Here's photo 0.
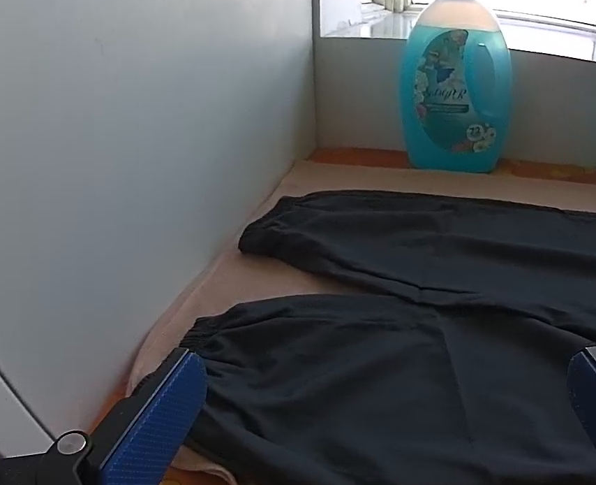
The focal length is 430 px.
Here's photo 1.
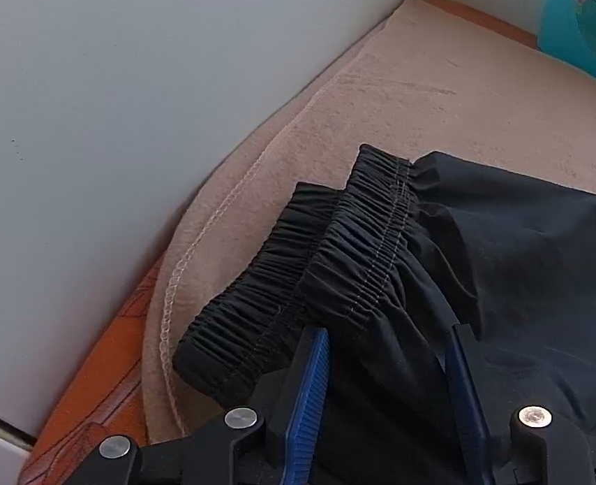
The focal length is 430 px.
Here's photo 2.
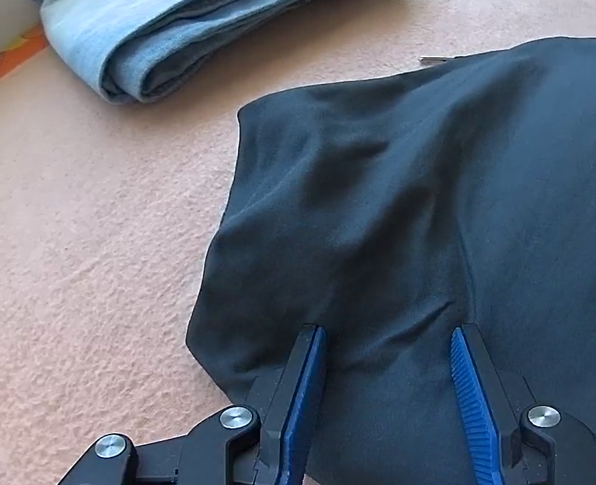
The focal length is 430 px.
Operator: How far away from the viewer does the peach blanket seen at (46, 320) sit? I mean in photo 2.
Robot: 151 mm, roughly.
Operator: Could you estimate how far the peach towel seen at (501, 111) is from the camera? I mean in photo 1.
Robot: About 292 mm.
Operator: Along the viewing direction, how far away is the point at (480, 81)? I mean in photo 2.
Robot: That's 154 mm.
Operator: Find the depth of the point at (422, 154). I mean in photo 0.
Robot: Maybe 608 mm.
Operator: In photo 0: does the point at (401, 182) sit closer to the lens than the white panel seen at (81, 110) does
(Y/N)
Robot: N
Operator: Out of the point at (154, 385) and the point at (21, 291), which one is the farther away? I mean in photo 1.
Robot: The point at (154, 385), I'd say.
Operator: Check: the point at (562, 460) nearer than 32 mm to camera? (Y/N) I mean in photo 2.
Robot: N
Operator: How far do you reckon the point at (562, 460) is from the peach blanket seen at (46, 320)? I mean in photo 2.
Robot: About 175 mm apart.
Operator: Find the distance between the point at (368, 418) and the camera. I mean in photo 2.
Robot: Maybe 107 mm.
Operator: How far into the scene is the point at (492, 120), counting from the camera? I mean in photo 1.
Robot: It's 280 mm away.
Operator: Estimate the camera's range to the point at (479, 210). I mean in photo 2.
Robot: 130 mm.
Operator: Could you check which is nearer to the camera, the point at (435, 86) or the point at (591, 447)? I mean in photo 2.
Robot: Should be the point at (591, 447).
